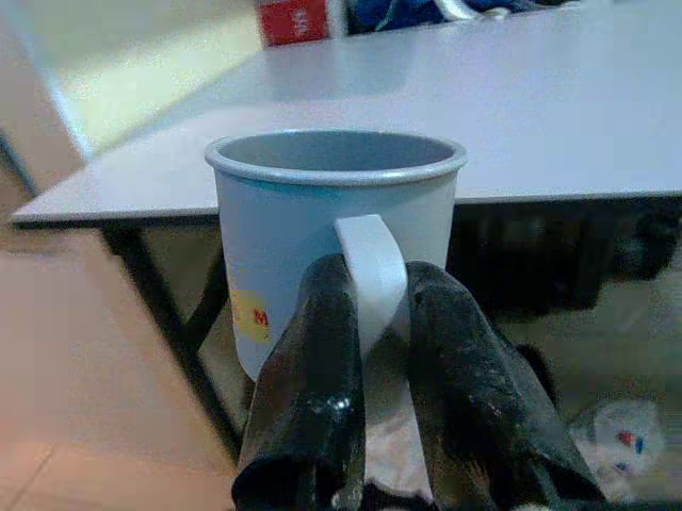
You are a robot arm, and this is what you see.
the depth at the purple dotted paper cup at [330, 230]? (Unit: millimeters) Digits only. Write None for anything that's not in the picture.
None
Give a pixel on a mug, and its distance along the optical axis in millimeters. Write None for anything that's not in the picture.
[320, 245], 104 millimeters
